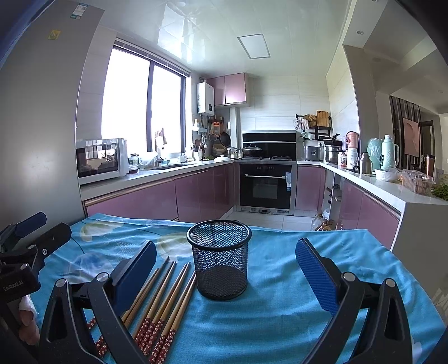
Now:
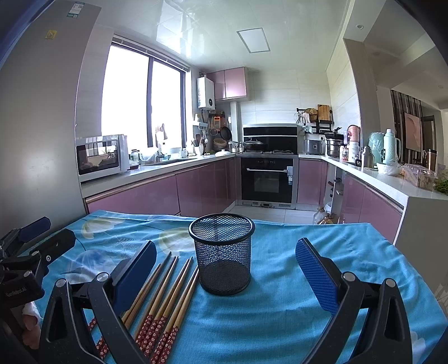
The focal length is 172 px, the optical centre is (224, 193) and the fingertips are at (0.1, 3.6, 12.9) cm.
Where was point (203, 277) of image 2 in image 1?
[201, 281]
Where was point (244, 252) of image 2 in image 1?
[241, 258]
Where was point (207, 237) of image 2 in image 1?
[204, 243]
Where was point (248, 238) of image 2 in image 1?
[245, 244]
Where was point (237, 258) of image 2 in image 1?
[234, 264]
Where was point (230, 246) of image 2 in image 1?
[227, 252]
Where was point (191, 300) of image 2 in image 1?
[188, 304]
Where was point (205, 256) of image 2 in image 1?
[202, 262]
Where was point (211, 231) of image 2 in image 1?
[208, 237]
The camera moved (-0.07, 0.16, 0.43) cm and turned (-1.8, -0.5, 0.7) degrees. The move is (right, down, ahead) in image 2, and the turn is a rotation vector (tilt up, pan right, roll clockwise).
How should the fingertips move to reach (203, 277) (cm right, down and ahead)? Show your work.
Match in image 1: (201, 281)
Lens distortion: too large to triangulate
Depth by eye ≈ 22.9 cm
Right of the camera ≈ -3.0 cm
Down from the camera ≈ 12.1 cm
From the fingertips = (right, down, depth) - fingertips = (-3.0, 12.1, 22.9) - (0.1, 3.6, 12.9) = (-3.1, 8.5, 10.0) cm
Would the fingertips close on that exact spot? no
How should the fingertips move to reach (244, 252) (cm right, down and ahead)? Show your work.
Match in image 1: (241, 258)
Lens distortion: small
Without the rotation = (241, 258) rotated by (1.8, 0.5, -0.7) degrees = (243, 252)
Shift in x = 243 - 244 = -1 px, too small to triangulate
Depth by eye ≈ 21.5 cm
Right of the camera ≈ 2.6 cm
Down from the camera ≈ 7.6 cm
From the fingertips = (right, down, depth) - fingertips = (2.6, 7.6, 21.5) - (0.1, 3.6, 12.9) = (2.5, 4.0, 8.6) cm
Would the fingertips close on that exact spot? no
